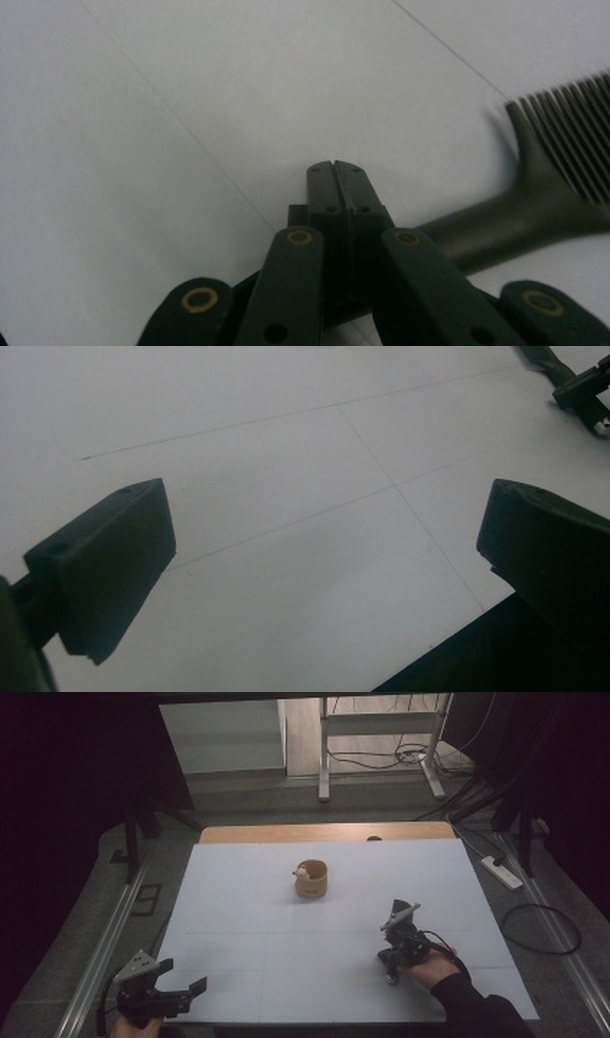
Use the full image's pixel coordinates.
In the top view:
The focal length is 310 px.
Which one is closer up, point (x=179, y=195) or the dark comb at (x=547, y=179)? dark comb at (x=547, y=179)
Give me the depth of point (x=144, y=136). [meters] 0.127
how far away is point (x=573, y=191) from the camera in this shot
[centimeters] 9.9
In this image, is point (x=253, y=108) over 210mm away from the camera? No.
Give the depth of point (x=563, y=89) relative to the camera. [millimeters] 106
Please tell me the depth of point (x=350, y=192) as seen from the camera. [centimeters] 8.2
